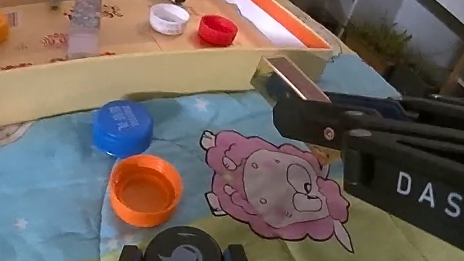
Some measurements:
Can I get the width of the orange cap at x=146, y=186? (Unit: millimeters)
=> 30 mm
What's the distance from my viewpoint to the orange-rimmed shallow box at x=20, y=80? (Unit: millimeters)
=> 143 mm
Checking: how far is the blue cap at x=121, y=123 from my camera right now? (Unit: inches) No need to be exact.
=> 6 in
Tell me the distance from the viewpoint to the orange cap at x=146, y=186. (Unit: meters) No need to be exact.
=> 0.15 m
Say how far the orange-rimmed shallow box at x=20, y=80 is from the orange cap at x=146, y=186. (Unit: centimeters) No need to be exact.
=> 8 cm
